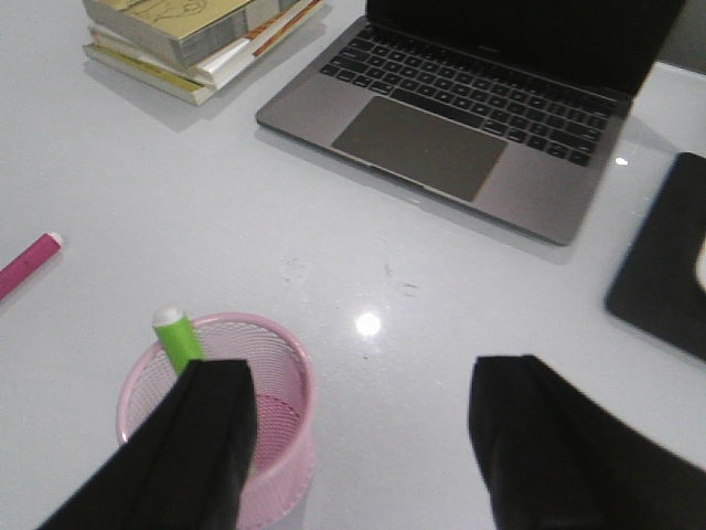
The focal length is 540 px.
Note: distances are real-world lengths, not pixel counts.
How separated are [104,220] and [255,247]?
12.8 centimetres

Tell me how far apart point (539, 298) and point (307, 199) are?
0.666 ft

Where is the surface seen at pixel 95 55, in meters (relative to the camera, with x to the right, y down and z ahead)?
(-0.264, -0.204, 0.569)

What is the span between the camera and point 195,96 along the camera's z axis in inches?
20.70

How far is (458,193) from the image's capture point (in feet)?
1.498

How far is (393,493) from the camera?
1.052ft

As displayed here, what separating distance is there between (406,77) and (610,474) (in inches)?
20.52

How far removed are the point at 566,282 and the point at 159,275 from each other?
0.308 metres

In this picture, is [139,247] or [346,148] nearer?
[139,247]

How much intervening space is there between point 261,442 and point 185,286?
138 mm

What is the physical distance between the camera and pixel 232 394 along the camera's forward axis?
0.325 ft

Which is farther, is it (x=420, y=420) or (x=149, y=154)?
(x=149, y=154)

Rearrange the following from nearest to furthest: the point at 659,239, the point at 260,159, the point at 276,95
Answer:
the point at 659,239 → the point at 260,159 → the point at 276,95

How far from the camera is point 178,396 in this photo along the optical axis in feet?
0.324

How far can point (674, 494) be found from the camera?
0.069m

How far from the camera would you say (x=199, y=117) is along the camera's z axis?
52.6cm

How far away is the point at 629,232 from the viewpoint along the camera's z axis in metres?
0.446

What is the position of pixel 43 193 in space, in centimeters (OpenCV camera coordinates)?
(-25.8, -4.9, 46.2)

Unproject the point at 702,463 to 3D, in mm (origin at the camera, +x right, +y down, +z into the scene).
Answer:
(216, 129, 334)

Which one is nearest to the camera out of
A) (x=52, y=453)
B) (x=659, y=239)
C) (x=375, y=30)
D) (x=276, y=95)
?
(x=52, y=453)

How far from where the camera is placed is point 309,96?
533mm

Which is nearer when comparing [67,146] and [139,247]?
[139,247]

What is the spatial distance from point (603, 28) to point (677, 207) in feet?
0.599
